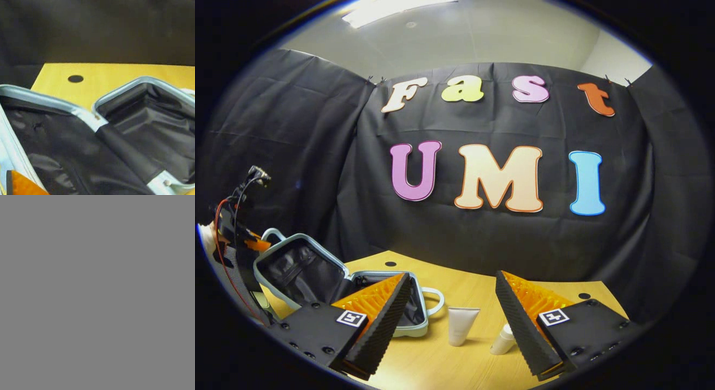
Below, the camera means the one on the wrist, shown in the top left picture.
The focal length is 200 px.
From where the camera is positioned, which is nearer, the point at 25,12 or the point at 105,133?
the point at 105,133

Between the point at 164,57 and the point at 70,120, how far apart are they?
1.869 ft

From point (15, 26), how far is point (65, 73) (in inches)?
11.57

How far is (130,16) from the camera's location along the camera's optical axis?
0.658m

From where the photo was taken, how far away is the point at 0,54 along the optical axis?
0.725m

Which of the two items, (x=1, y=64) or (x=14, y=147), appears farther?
(x=1, y=64)

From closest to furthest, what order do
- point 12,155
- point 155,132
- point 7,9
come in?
point 12,155
point 155,132
point 7,9

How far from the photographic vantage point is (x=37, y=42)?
2.357 ft

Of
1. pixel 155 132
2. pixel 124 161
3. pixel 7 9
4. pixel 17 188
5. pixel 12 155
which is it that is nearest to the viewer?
pixel 17 188

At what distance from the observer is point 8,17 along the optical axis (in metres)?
0.636

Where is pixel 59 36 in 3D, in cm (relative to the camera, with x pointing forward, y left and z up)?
(70.7, 13.4, 26.7)

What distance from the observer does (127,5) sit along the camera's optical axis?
2.071 feet

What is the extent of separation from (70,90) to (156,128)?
311 millimetres

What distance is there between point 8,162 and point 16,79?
0.740 meters

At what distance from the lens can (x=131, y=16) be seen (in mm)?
658

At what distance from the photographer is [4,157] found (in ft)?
0.517

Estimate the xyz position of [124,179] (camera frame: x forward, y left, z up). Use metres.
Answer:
(0.291, -0.058, -0.146)

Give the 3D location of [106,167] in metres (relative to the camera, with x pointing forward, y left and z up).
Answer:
(0.305, -0.025, -0.129)

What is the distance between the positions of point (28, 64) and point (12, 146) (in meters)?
0.690

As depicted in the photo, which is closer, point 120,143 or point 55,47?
point 120,143

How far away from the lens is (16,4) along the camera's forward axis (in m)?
0.608

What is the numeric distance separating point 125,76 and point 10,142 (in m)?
0.594

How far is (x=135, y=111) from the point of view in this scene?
502 millimetres
